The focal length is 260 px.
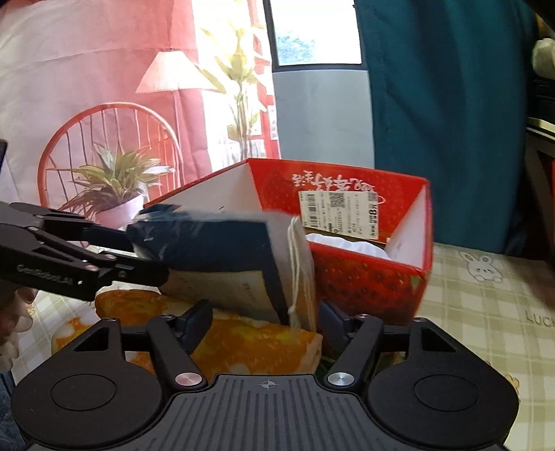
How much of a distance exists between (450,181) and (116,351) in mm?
468

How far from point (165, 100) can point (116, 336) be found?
26.97 inches

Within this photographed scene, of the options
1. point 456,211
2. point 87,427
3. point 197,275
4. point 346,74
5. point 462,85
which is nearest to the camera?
point 87,427

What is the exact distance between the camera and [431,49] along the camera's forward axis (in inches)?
9.72

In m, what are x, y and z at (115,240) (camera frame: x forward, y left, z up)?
(0.212, 0.140, 0.002)

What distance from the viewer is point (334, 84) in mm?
1590

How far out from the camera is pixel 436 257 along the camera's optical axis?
357 mm

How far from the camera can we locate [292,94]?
67.83 inches

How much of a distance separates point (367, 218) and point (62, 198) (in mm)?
601

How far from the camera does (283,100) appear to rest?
1767 mm

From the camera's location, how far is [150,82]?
0.519 meters

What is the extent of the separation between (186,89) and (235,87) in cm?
21.2

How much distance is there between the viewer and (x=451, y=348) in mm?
62

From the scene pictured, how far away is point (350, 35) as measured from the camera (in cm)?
141.6

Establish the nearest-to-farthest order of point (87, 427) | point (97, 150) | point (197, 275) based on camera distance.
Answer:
1. point (87, 427)
2. point (197, 275)
3. point (97, 150)

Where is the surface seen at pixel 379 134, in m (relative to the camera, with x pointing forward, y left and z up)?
(0.391, -0.196, 0.188)

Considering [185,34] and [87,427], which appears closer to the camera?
[87,427]

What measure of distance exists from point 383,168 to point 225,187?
278 mm

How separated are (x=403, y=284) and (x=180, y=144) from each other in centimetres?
68.0

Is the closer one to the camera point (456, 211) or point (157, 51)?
point (456, 211)

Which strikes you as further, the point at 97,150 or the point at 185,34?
the point at 185,34

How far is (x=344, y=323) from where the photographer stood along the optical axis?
92mm

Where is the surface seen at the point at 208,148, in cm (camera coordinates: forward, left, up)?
(75.4, 17.9, 29.1)
